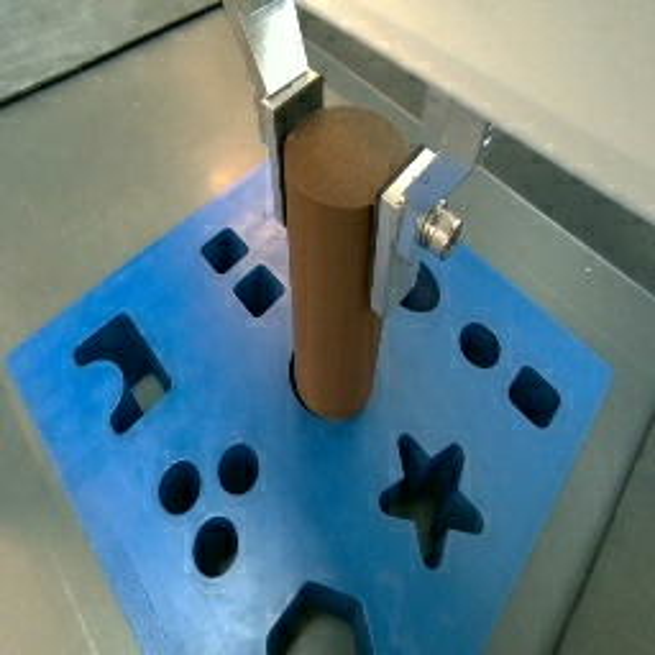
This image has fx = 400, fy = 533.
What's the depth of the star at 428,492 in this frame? Relative to the camera, the star at 428,492 sits at a depth of 0.226 m.
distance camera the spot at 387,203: From the viewpoint of this photo, the spot at 387,203 is 0.108 m away.
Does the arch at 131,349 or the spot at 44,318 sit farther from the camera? Between the arch at 131,349 and the spot at 44,318, the greater distance from the camera belongs to the spot at 44,318.
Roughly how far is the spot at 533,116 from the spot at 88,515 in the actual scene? The direct distance between the spot at 533,116 and the spot at 88,515 works out to 0.191 m.
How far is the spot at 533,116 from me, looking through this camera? The spot at 533,116 lies at roughly 0.072 m from the camera.
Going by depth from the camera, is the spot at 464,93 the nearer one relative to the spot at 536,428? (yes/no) Yes
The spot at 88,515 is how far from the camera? Along the camera's viewing axis, the spot at 88,515 is 0.169 m out.
